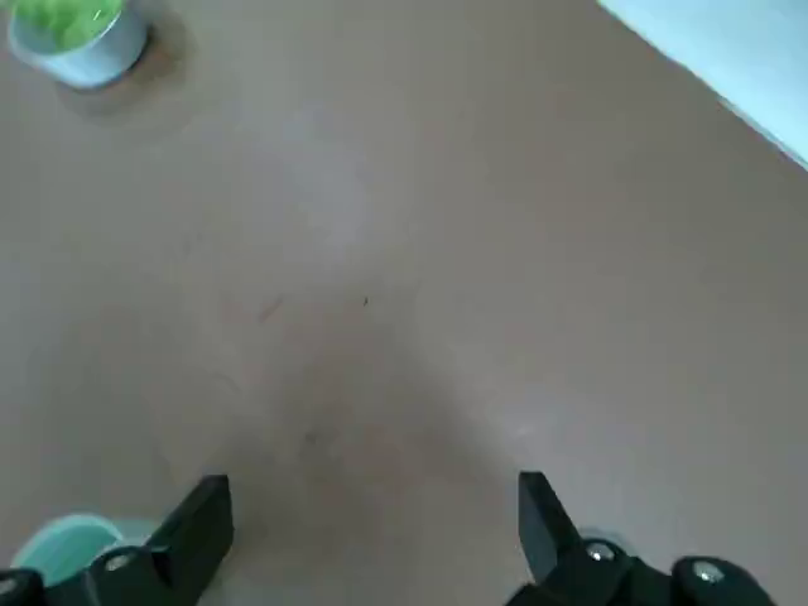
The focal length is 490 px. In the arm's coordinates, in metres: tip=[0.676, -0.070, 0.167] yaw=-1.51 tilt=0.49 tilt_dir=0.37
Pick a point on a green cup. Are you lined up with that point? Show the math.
Green cup: pixel (61, 547)
Where the gripper would land: (436, 478)
Gap right in the picture: about -0.201 m
Gap up in the picture: about -0.036 m
Picture right, in the arm's axes = (cos(yaw), sin(yaw)) = (cos(-1.51), sin(-1.51)) = (0.061, -0.998)
Picture up, in the arm's axes = (-sin(yaw), cos(yaw)) = (0.998, 0.061)
Move = gap right * picture right + gap up * picture up = -0.201 * (0.061, -0.998) + (-0.036) * (0.998, 0.061) = (-0.048, 0.198) m
Target = tip + move = (0.676, -0.070) + (-0.048, 0.198) = (0.628, 0.128) m
Distance to move = sqrt((-0.048)^2 + 0.198^2) = 0.204 m
Lined up (within 0.02 m)? 0.204 >= 0.02, so no
